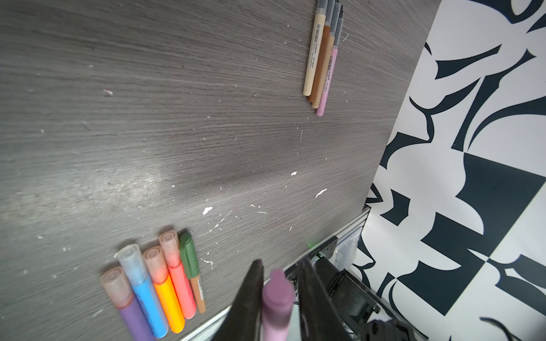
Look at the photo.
At full length, the pale pink pen cap @ x=114, y=281 measures close to 4 cm.
The camera depth at the pale pink pen cap @ x=114, y=281 is 16 cm.
Looking through the camera, the tan pen @ x=328, y=39 is about 22 cm away.
